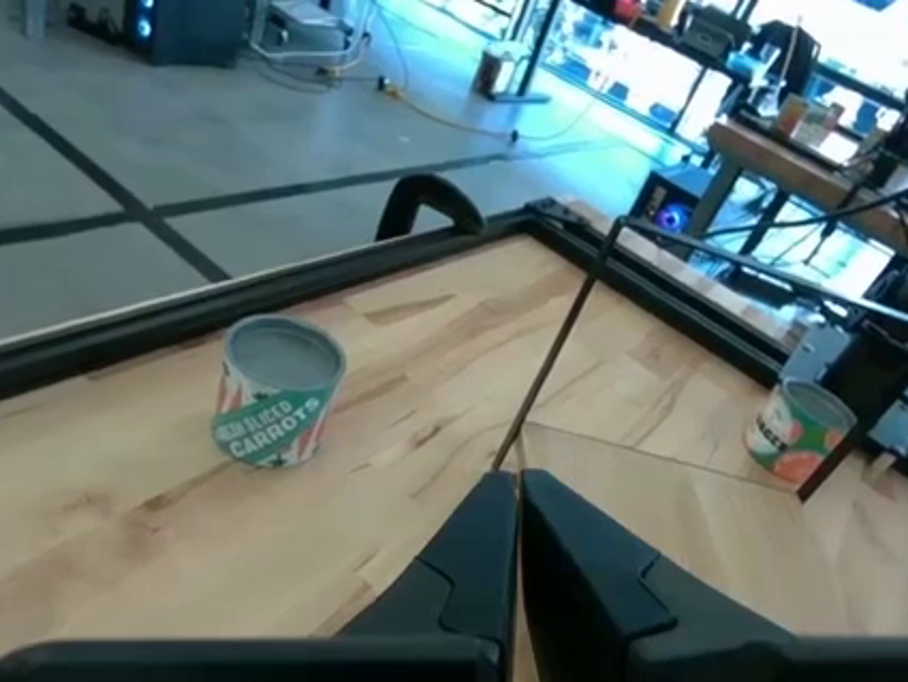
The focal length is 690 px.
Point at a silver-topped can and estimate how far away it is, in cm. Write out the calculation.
Pixel: (280, 355)
Endpoints: (266, 467), (291, 319)
Apparent size = √((291 - 266)² + (467 - 319)²) = 150 px
Actual size ≈ 8.4 cm
Depth = focal length · actual size / apparent size = 690 · 8.4 / 150 = 38.6 cm
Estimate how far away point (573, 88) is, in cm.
471.8
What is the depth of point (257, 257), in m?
2.182
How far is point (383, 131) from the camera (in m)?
3.446
